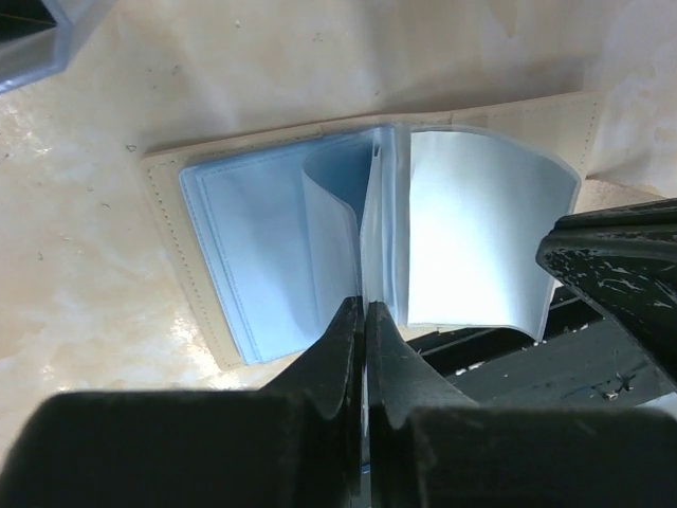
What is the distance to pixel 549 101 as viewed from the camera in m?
0.161

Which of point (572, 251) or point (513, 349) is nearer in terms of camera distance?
point (572, 251)

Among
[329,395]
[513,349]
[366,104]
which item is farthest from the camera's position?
[513,349]

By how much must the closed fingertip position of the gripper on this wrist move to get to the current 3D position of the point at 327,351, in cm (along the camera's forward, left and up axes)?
(-5.1, 1.1, -0.2)

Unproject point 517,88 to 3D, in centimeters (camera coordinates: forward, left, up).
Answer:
(15.6, -6.3, 5.8)

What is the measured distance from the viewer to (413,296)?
0.185 metres

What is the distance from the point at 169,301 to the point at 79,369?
2.06 inches

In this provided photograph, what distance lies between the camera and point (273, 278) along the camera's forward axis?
18.0cm

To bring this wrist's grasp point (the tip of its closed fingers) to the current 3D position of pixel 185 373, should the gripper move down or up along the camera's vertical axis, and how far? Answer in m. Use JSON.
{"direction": "down", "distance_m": 0.034}

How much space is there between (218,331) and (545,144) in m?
0.154

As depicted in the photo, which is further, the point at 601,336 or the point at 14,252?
the point at 601,336

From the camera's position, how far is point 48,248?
0.520 ft

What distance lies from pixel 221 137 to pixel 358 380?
0.096m

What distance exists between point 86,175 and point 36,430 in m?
0.132

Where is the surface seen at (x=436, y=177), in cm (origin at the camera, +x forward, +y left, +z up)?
(16.1, -3.5, 2.7)

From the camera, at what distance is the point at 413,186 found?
0.531 feet

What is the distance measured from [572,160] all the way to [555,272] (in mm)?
68

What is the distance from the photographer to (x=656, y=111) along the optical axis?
0.173m

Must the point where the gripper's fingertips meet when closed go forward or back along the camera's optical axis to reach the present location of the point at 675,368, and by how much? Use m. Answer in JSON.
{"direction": "back", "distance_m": 0.037}

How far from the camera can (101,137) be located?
0.140 meters

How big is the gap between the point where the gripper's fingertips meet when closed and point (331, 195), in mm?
40

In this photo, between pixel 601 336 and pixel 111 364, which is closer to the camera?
pixel 111 364

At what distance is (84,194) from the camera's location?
0.150 meters

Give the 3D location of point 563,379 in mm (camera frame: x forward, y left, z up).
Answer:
(277, -141, -78)

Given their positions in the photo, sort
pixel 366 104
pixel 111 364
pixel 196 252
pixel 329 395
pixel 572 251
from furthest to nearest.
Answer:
1. pixel 111 364
2. pixel 196 252
3. pixel 366 104
4. pixel 572 251
5. pixel 329 395

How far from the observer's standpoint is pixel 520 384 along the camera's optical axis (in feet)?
0.892

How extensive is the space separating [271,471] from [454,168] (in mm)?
145
